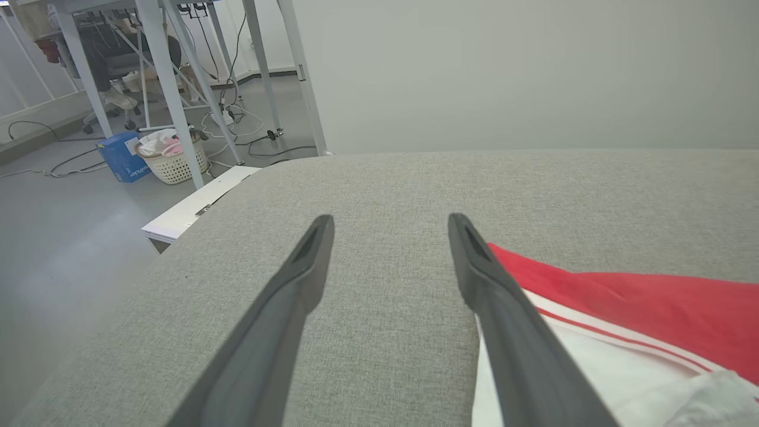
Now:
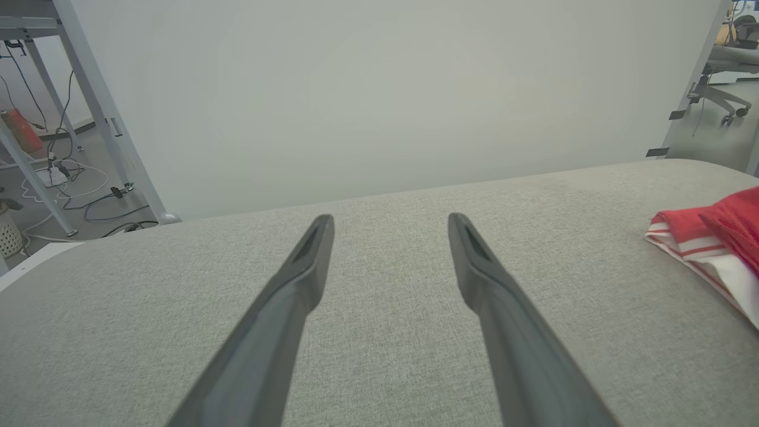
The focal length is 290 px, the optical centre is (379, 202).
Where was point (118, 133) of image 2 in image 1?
[303, 78]
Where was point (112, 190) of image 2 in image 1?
[268, 132]
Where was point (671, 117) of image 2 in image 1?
out of view
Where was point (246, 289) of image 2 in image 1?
[435, 204]
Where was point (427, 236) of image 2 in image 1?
[607, 187]
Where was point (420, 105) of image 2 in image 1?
[592, 60]
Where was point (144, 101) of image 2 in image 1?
[327, 49]
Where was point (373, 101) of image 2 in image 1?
[539, 53]
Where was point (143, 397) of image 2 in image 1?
[372, 261]
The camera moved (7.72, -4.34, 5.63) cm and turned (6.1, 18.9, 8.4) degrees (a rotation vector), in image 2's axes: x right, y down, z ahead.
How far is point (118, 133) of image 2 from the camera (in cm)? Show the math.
Same point in image 1: (303, 78)
Lens distortion: too large to triangulate
Depth by eye ≈ 53.0 cm
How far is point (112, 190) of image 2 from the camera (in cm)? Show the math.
Same point in image 1: (268, 132)
Lens distortion: too large to triangulate
Depth by eye ≈ 126.8 cm
